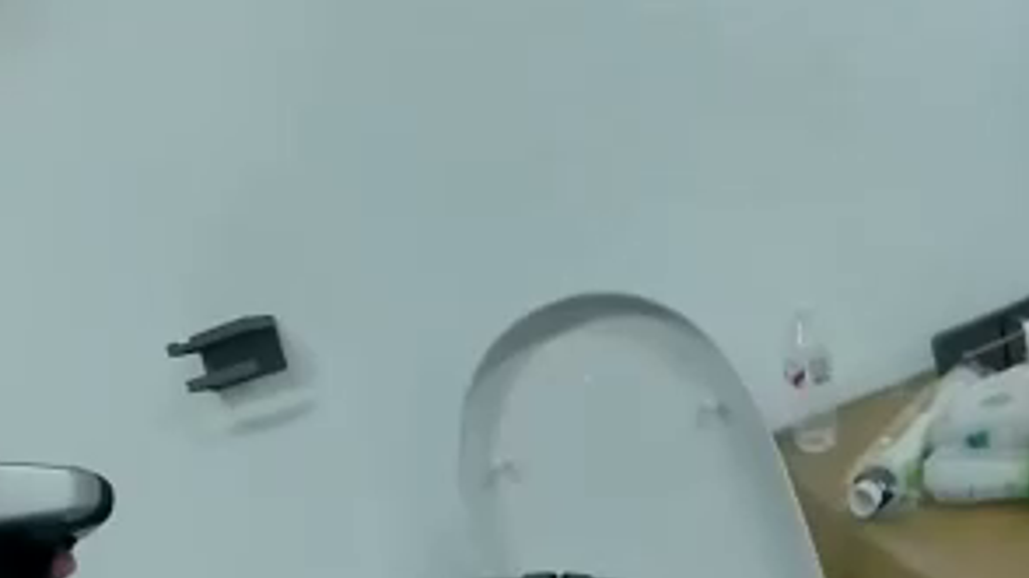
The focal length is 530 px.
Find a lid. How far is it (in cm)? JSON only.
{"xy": [638, 450], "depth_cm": 59.2}
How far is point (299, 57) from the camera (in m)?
0.818
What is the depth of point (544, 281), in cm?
83.8
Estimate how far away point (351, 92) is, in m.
0.823
